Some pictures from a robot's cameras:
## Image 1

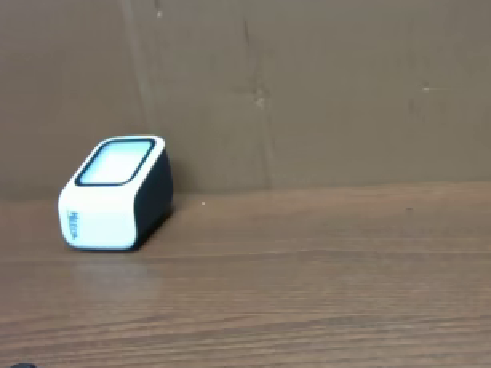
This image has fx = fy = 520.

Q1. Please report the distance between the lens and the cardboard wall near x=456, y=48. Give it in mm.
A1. 543 millimeters

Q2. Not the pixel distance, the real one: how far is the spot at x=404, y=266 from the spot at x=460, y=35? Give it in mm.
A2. 265 millimeters

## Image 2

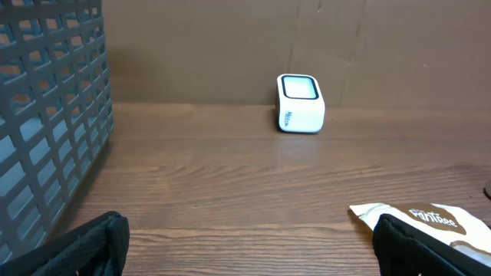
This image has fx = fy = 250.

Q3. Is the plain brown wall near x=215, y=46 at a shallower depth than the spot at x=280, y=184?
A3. no

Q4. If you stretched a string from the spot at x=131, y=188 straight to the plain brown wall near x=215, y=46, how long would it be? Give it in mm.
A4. 361 millimeters

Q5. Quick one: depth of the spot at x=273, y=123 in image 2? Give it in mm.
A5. 541 millimeters

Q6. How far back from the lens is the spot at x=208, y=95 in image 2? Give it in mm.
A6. 614 millimeters

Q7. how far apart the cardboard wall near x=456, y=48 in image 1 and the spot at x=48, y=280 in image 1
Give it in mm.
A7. 485 millimeters

